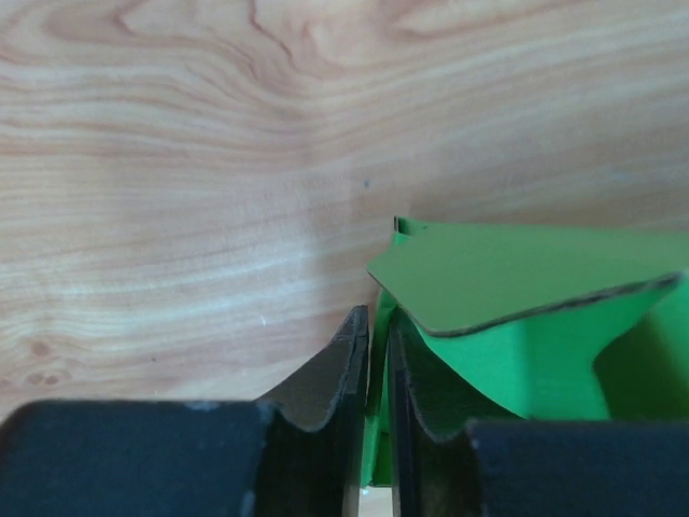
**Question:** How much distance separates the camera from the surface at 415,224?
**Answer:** approximately 6.0 in

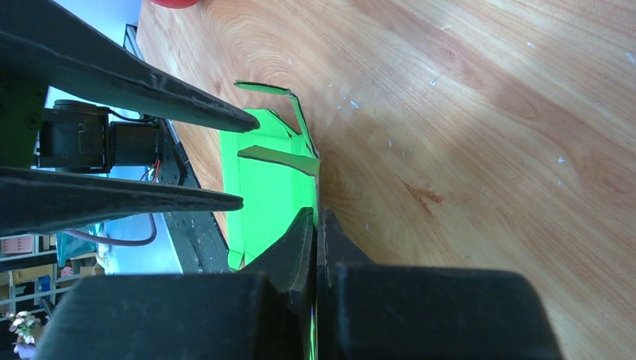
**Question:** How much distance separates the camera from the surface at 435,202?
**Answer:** approximately 6.6 in

